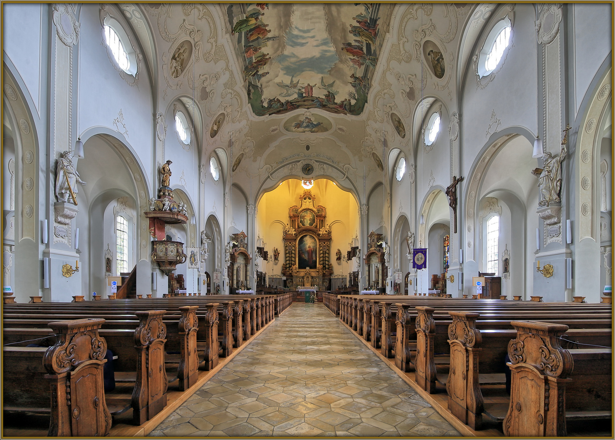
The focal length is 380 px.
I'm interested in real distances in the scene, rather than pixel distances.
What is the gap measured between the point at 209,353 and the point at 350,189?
62.5 feet

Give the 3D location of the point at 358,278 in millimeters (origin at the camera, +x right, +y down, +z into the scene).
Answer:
(3272, 3813, 24500)

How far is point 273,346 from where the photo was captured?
261 inches

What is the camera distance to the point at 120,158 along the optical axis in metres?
10.8

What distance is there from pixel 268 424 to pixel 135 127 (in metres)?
10.1

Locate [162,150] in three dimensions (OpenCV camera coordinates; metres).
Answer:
(-4.73, -2.29, 12.38)

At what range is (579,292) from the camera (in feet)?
21.4

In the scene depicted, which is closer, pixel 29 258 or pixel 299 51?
pixel 29 258

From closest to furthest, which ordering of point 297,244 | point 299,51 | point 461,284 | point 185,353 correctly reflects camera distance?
point 185,353 → point 461,284 → point 299,51 → point 297,244

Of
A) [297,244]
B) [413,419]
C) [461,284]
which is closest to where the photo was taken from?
[413,419]

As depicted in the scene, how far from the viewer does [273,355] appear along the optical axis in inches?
227

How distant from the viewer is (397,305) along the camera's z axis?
4598 mm

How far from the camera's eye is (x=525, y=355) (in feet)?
7.36

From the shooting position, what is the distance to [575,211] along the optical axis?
6.62m

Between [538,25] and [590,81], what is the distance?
206 cm

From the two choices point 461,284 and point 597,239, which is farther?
point 461,284

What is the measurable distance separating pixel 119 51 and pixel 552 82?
10.5 m

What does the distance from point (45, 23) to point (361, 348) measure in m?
8.20

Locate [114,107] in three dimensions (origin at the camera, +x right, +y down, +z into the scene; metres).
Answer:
(-4.92, -2.86, 9.64)

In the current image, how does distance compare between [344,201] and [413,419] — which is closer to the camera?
[413,419]

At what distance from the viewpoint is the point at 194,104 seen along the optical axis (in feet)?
45.9

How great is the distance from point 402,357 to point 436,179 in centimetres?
1022

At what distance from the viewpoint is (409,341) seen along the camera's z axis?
5.05 meters
